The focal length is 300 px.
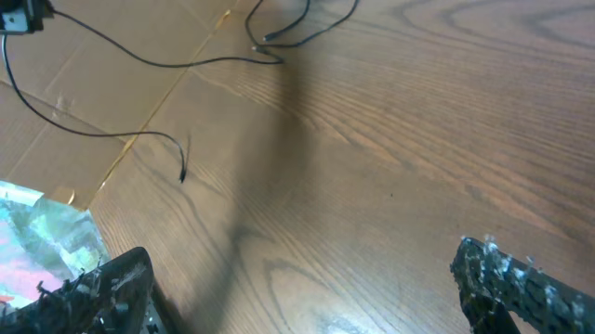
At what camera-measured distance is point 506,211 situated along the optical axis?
313 mm

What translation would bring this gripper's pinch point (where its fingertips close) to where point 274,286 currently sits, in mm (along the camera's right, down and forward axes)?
(-27, 132, 321)

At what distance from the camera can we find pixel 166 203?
622mm

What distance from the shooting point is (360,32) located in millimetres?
539

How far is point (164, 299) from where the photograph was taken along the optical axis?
0.513 m

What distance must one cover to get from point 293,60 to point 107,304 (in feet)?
1.920

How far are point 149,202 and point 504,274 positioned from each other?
695 mm

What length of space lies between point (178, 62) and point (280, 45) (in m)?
0.331

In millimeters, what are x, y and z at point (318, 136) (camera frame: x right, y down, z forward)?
(38, -46, 487)

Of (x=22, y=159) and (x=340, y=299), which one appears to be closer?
(x=340, y=299)

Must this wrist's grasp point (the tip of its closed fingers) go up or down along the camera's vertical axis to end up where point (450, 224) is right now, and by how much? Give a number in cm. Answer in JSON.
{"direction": "down", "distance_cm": 3.2}

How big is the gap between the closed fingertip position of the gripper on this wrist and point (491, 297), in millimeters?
55

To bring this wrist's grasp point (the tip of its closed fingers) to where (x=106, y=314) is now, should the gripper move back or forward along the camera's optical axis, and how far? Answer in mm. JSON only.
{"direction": "back", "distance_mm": 18}

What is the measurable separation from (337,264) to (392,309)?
0.082 meters

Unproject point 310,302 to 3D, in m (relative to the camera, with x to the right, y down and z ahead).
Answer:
(0.021, 0.174, 0.379)

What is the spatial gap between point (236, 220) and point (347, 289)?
220mm

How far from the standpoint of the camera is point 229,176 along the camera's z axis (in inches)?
21.95

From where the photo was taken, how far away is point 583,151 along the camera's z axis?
0.984 ft

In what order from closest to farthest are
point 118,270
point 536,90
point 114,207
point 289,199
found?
point 118,270, point 536,90, point 289,199, point 114,207

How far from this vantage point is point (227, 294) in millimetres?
450

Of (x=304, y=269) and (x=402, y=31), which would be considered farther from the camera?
(x=402, y=31)

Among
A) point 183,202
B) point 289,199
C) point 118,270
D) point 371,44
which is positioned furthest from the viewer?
point 183,202

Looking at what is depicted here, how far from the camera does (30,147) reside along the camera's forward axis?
2.224 ft

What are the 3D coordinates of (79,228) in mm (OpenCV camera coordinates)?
(-589, 174, 818)

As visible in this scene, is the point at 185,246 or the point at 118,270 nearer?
the point at 118,270

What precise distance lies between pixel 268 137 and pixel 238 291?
26.1cm

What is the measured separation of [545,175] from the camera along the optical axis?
308 mm
